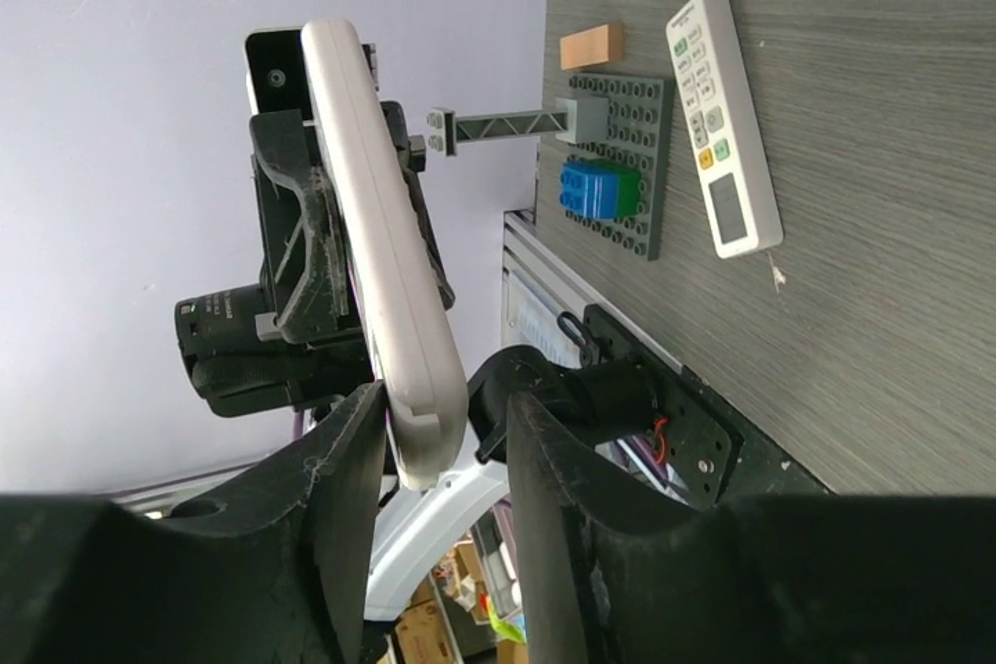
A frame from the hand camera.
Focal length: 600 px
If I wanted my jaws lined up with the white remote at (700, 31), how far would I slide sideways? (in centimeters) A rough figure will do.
Right by 14 cm.
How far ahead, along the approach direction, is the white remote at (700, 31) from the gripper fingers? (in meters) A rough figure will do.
0.27 m.
